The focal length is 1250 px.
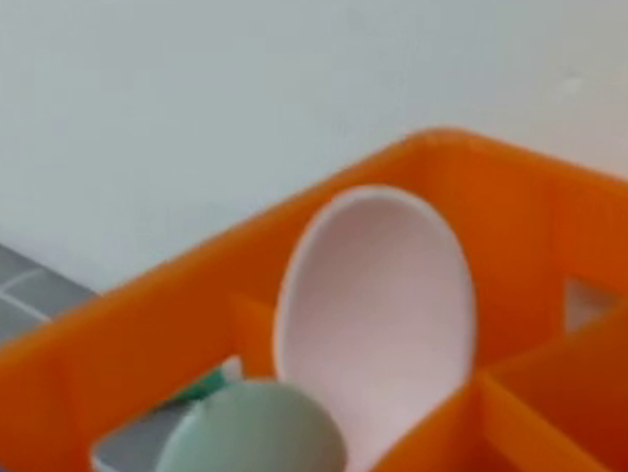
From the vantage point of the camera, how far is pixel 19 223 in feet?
1.821

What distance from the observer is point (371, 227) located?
22.9 cm

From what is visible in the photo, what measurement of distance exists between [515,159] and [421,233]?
3.26 inches

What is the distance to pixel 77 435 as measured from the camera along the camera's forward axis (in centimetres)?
24.6

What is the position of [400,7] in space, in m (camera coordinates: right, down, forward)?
(0.024, -0.063, 0.343)

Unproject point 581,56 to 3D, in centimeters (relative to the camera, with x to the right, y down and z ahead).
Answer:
(6.6, -4.5, 30.6)

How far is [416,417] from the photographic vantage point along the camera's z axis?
234 millimetres

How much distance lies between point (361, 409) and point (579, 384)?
58mm

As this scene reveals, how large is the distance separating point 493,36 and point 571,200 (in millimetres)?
54

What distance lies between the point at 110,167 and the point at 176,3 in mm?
92

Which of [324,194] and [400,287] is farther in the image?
[324,194]

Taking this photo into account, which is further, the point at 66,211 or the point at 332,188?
the point at 66,211

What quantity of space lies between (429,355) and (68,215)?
1.025 feet

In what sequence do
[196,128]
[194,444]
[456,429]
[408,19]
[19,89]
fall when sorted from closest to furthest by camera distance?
1. [194,444]
2. [456,429]
3. [408,19]
4. [196,128]
5. [19,89]

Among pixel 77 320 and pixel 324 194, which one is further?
pixel 324 194

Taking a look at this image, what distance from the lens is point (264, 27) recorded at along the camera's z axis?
0.387 metres

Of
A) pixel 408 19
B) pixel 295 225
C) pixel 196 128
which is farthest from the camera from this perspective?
pixel 196 128

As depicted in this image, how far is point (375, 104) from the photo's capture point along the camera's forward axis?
36.6 centimetres

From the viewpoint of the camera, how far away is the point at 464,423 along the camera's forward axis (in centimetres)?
23.3

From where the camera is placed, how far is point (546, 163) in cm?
30.2

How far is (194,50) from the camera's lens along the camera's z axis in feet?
1.366

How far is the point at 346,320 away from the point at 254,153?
0.619ft

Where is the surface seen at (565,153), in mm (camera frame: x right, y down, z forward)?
(65, -22, 322)
